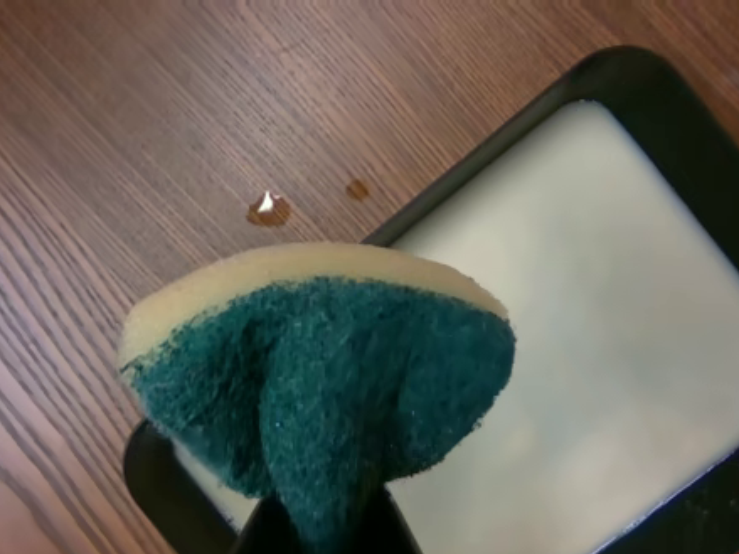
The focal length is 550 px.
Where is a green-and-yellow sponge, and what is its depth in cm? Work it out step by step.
Location: (322, 364)
Edges: (214, 472), (439, 265)
Size in pixels = sqrt((439 - 214)^2 + (472 - 265)^2) = 306 px
Real size ≈ 4.6 cm
Distance = focal length * real size / size in pixels = 550 * 4.6 / 306 = 8.3 cm
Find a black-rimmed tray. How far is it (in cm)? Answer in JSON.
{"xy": [734, 186], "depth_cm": 21.3}
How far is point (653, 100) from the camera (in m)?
0.218
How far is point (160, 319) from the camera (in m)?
0.079
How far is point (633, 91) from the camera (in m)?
0.223
